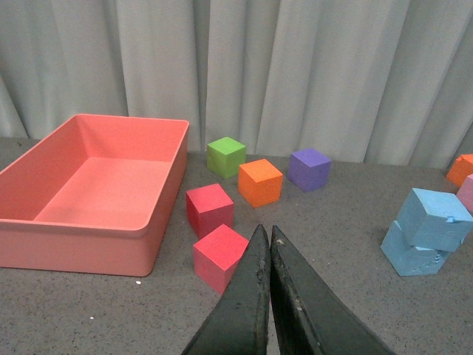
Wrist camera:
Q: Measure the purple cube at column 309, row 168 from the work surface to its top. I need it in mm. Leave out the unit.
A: 63
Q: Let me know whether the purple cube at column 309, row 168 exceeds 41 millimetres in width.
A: Yes
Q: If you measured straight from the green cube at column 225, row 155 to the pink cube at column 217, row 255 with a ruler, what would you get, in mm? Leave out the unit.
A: 267
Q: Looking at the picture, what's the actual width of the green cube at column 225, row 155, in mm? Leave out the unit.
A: 82
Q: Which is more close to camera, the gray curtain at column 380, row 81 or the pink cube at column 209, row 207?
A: pink cube
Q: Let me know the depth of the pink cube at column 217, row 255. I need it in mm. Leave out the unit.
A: 373
